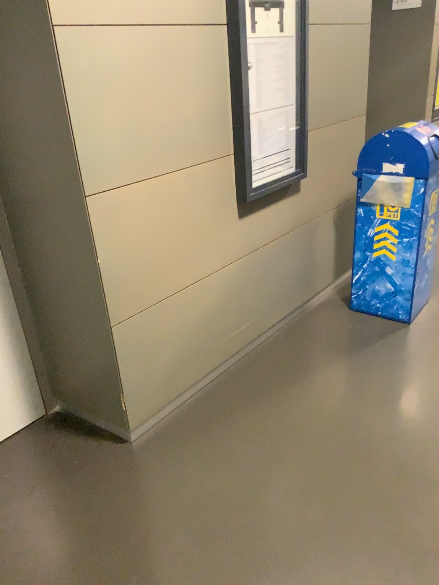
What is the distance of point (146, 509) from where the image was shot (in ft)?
5.79

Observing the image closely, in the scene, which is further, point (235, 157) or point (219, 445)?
point (235, 157)

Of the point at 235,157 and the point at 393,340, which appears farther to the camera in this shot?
the point at 393,340

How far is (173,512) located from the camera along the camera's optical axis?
5.74ft

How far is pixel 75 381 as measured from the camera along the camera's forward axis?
2.16 metres

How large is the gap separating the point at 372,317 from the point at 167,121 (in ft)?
5.82

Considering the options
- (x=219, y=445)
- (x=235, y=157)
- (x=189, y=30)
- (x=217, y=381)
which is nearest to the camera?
(x=189, y=30)

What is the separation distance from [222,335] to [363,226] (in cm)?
106

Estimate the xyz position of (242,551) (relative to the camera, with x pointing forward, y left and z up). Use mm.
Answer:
(1598, -78, -871)

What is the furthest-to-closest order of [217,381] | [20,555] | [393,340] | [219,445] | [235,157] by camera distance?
[393,340] > [217,381] > [235,157] > [219,445] > [20,555]

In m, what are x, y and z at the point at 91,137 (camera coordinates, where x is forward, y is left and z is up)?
(1.61, 0.42, 0.49)

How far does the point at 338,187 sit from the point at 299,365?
1.18 metres

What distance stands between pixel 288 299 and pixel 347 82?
1.31 meters

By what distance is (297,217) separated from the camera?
2734 millimetres

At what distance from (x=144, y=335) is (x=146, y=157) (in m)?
0.71

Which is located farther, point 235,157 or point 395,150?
point 395,150

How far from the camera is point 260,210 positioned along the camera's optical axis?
8.01ft

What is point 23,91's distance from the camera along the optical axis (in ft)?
5.23

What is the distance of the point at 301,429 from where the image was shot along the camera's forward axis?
6.88ft

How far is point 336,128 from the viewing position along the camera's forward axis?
2840mm

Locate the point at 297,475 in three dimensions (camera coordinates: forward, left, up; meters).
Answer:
(1.87, -0.30, -0.73)

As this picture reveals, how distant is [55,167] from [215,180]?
0.73 metres

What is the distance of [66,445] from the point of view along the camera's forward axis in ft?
6.90
